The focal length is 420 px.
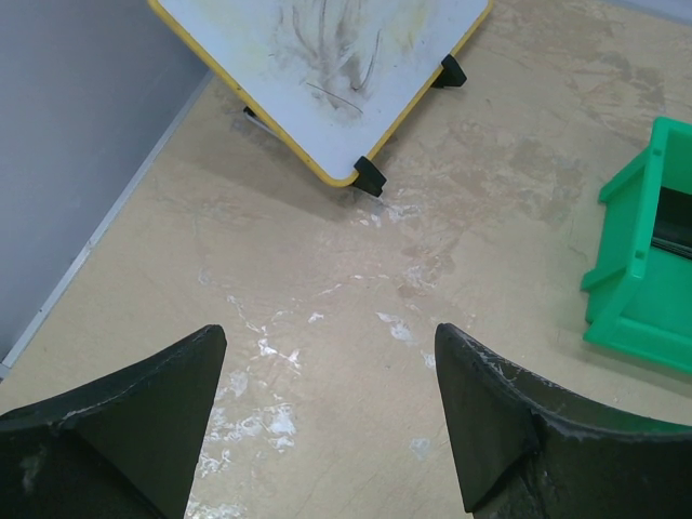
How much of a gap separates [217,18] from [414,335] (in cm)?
29.4

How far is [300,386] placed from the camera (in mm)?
344

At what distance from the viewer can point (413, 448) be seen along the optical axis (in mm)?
327

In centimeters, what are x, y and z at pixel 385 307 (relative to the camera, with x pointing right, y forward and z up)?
(2.9, 36.4, -3.8)

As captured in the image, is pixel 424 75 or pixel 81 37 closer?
pixel 81 37

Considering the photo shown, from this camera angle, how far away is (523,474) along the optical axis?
7.5 cm

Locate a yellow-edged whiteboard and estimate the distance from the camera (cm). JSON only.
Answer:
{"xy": [334, 65], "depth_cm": 36.2}

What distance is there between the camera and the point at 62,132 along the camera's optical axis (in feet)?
1.141

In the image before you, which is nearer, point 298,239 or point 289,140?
point 289,140

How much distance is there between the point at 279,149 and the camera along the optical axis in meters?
0.419

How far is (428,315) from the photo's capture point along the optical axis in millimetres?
361

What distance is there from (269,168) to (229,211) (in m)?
0.058

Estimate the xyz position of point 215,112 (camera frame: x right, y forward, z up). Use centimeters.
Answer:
(-14.1, 43.5, 15.6)

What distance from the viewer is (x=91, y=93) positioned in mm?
358

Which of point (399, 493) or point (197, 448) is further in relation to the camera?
point (399, 493)

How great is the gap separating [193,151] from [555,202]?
0.356 meters

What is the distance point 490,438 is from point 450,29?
43.3cm

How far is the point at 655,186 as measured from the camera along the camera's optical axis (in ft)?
1.012
